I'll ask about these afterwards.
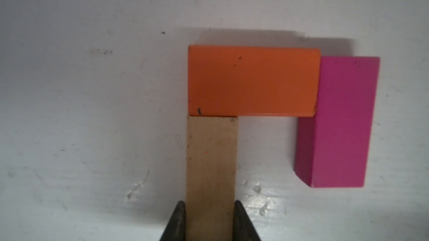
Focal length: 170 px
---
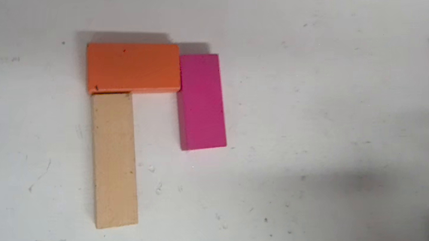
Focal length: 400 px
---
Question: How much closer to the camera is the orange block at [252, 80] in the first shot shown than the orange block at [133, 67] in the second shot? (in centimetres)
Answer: 18.3 centimeters

